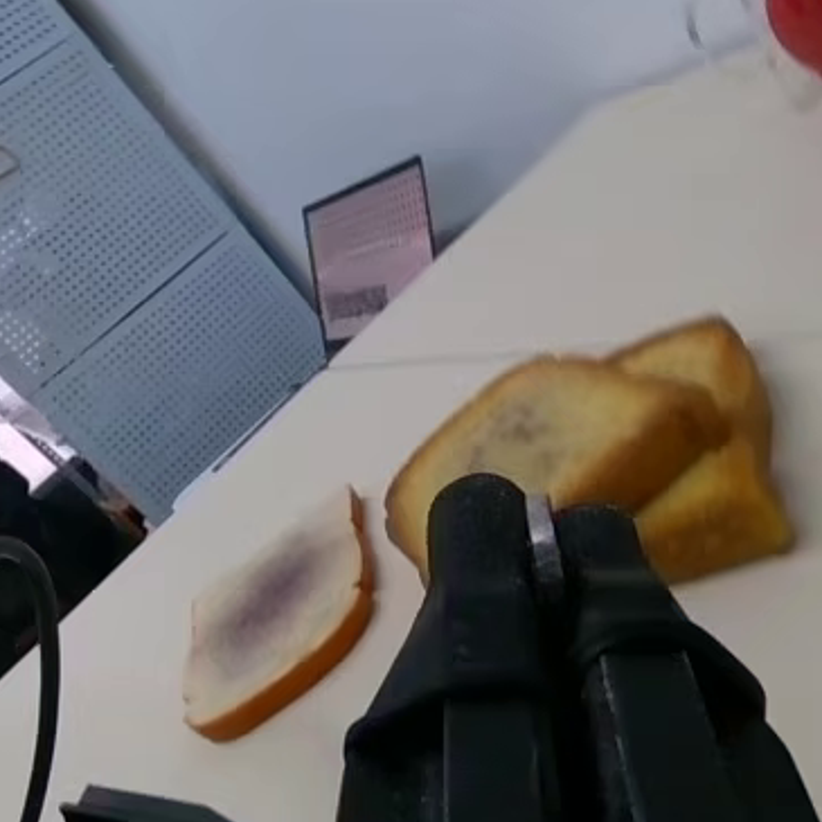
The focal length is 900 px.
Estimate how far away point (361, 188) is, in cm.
111.0
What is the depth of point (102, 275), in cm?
140.1
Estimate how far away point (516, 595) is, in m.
0.076
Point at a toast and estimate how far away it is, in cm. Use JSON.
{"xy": [284, 615], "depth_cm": 39.2}
